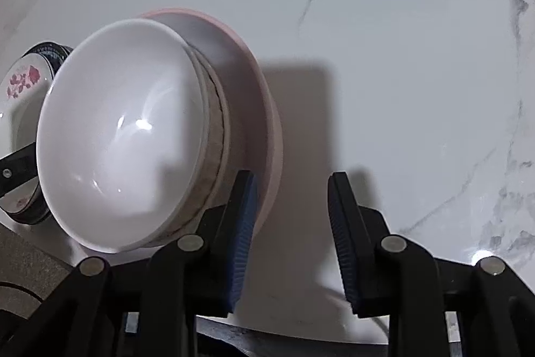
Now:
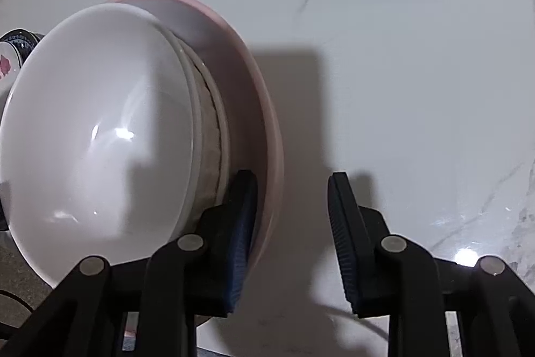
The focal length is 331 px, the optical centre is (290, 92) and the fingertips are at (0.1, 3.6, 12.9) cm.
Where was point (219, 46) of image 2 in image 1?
[230, 56]
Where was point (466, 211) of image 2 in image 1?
[447, 190]
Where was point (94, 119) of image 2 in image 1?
[119, 114]
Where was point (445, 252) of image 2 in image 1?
[429, 229]
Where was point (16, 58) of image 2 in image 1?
[47, 67]
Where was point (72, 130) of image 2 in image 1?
[100, 123]
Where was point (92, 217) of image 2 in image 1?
[116, 194]
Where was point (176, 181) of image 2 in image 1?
[187, 167]
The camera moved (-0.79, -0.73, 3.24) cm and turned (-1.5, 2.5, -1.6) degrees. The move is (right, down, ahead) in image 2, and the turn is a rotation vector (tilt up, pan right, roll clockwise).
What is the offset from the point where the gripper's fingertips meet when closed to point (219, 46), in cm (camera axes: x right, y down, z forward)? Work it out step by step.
In image 1: (230, 56)
Lens distortion: small
Without the rotation = (230, 56) rotated by (1.5, -2.5, 1.6) degrees = (216, 45)
Parallax in x = 216 − 219 = -3 px, too small to triangulate
Depth by eye ≈ 14.1 cm
Right of the camera = (x − centre x) × depth ÷ focal length = (219 − 290) × 14.1 ÷ 331 = -3.0 cm
Down from the camera = (y − centre y) × depth ÷ focal length = (46 − 92) × 14.1 ÷ 331 = -2.0 cm
From the fingertips = (right, down, depth) − fingertips = (-3.0, -2.0, 14.1) − (0.1, 3.6, 12.9) = (-3.1, -5.6, 1.2) cm
If I closed now, would that point be between the fingertips? no
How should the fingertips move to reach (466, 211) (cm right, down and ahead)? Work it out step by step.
In image 1: (447, 190)
Lens distortion: too large to triangulate
Depth by eye ≈ 15.3 cm
Right of the camera ≈ 9.5 cm
Down from the camera ≈ 6.4 cm
From the fingertips = (right, down, depth) − fingertips = (9.5, 6.4, 15.3) − (0.1, 3.6, 12.9) = (9.4, 2.8, 2.4) cm
If I closed now, would that point be between the fingertips? no
